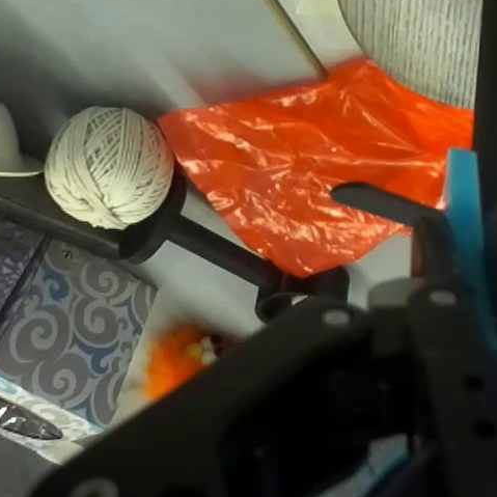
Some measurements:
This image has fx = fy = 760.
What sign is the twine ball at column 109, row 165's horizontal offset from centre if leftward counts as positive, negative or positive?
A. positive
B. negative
A.

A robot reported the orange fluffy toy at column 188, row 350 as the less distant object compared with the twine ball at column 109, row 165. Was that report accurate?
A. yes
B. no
B.

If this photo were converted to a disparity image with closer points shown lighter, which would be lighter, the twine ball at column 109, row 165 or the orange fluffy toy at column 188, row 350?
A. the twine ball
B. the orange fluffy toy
A.

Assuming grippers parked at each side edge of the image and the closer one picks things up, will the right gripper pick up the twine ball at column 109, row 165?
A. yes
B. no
B.

